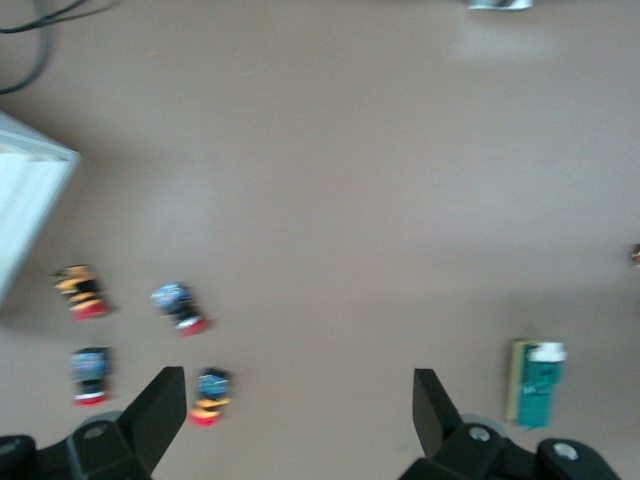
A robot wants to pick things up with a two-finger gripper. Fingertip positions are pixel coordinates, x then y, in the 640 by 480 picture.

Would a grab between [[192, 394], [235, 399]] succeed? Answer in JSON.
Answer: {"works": true}

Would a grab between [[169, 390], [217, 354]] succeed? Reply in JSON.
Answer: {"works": false, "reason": "slips"}

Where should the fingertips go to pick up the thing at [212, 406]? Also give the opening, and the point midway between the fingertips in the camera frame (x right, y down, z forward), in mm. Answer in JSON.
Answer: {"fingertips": [[195, 391], [233, 398]], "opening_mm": 56, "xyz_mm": [-161, 224, 574]}

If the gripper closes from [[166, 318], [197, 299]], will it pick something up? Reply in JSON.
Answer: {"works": true}

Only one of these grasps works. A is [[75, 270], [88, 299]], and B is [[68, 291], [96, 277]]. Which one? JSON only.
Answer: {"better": "B", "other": "too_narrow"}

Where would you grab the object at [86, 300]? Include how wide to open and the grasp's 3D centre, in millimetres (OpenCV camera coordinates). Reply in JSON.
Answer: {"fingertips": [[65, 301], [106, 280]], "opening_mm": 68, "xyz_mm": [-346, 68, 561]}

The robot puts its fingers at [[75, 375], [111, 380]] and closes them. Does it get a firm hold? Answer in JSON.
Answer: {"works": true}

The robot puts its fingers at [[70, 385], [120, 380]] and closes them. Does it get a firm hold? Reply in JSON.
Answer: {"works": true}

